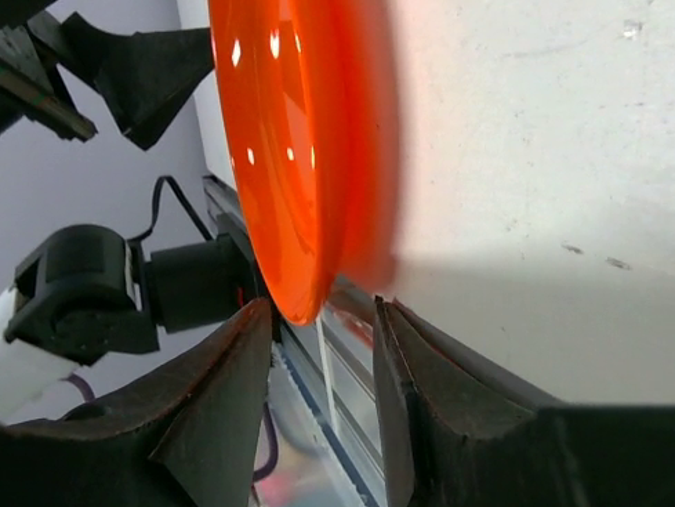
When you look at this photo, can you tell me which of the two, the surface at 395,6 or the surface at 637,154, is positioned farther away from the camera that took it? Given the surface at 395,6 and the surface at 637,154, the farther one from the lens is the surface at 395,6.
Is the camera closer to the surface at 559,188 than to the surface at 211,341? yes
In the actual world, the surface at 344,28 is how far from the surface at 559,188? From the surface at 344,28 to the surface at 559,188 it is 82 millimeters.
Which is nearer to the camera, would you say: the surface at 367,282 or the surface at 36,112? Between the surface at 367,282 and the surface at 36,112, the lens is nearest to the surface at 367,282.
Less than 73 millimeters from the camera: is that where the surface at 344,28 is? no
